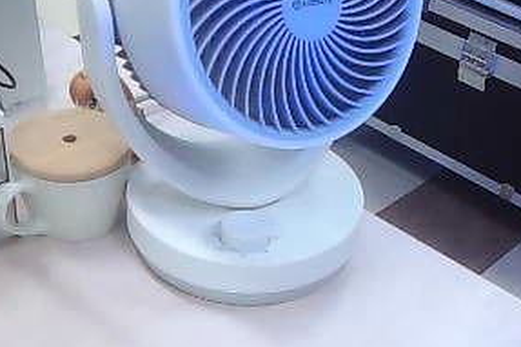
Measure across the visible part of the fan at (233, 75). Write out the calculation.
True size ≈ 22.9 cm
Opposite edges: (98, 90), (406, 57)
Apparent size = √((406 - 98)² + (90 - 57)²) = 310 px
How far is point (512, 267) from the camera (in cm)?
187.9
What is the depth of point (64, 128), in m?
0.704
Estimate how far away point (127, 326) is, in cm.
64.7
